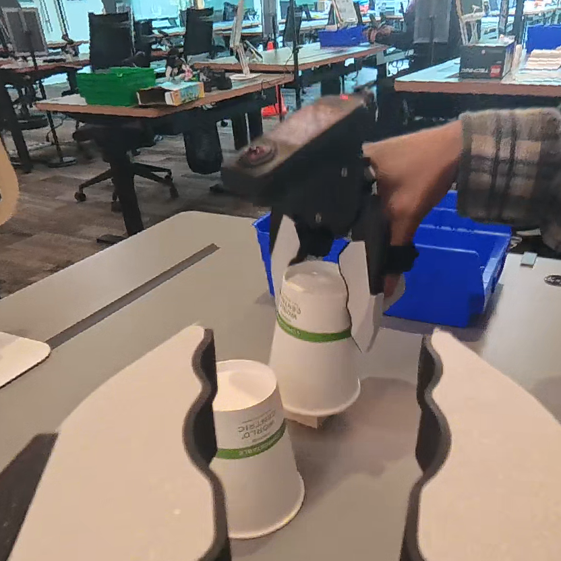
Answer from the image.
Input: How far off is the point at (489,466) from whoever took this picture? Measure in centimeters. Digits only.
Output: 8.0
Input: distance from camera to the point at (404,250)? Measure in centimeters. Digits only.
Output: 41.7
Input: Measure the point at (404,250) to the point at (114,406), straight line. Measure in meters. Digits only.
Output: 0.347
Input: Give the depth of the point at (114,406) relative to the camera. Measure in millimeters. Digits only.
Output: 97
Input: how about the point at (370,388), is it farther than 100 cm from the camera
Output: no
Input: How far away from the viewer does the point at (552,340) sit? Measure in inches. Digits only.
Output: 23.5
